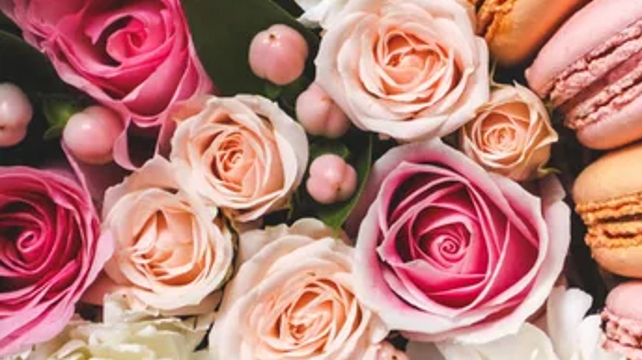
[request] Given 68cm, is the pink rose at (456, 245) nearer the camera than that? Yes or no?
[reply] yes
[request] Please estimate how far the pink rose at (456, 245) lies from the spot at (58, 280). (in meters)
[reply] Looks like 0.073m.
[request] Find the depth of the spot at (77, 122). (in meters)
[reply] Around 0.332m.
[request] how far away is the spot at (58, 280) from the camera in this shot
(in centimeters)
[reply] Close to 32.5cm.
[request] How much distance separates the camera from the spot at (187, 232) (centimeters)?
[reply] Its depth is about 32.9cm.
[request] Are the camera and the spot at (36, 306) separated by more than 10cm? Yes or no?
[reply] yes
